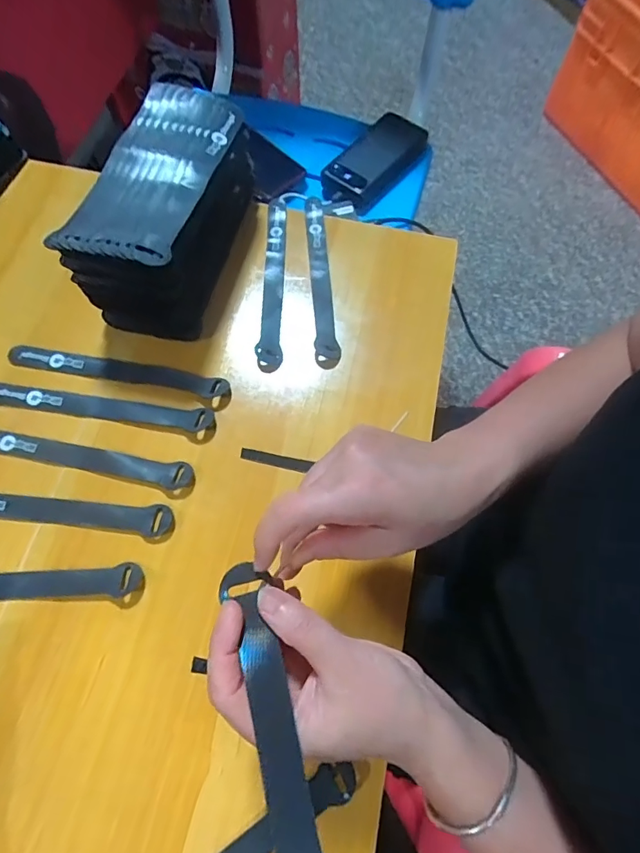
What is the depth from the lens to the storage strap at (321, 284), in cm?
44.6
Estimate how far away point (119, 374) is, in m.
0.408
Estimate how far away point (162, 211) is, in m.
0.359
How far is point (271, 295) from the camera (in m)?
0.438
